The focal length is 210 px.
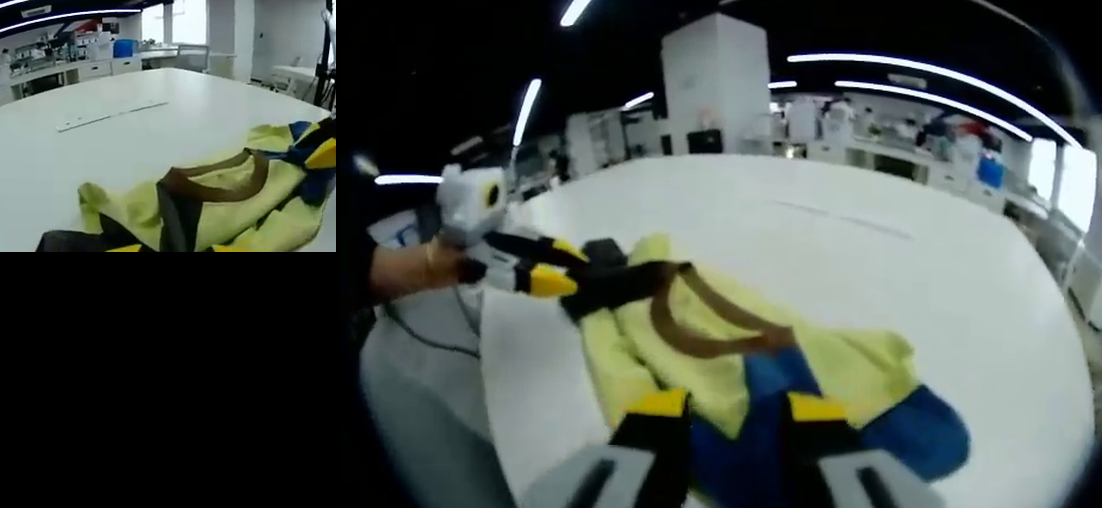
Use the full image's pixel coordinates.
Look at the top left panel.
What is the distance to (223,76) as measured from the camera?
4273 millimetres

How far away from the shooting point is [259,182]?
0.221m

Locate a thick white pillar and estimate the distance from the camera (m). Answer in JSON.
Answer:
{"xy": [234, 26], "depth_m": 3.950}

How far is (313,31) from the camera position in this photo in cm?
352.2

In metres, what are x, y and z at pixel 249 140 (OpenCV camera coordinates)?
(0.139, 0.022, 0.339)

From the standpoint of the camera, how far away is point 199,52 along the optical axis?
2788 millimetres

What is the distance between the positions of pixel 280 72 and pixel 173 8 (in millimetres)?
5516

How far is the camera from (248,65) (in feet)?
14.680

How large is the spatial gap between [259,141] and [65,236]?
0.309 metres

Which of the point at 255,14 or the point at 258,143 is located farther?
the point at 255,14

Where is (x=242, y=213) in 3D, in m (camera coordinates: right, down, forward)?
(0.074, 0.085, 0.183)

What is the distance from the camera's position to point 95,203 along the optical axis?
0.636 ft

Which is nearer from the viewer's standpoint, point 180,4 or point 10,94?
point 10,94

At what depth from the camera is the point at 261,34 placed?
463.6 cm

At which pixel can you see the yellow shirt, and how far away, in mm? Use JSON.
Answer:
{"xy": [244, 204], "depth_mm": 192}

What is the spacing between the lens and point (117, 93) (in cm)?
68.8

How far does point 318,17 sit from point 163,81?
4.795 metres

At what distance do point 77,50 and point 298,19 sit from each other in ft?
19.053

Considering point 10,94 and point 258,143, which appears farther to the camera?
point 10,94
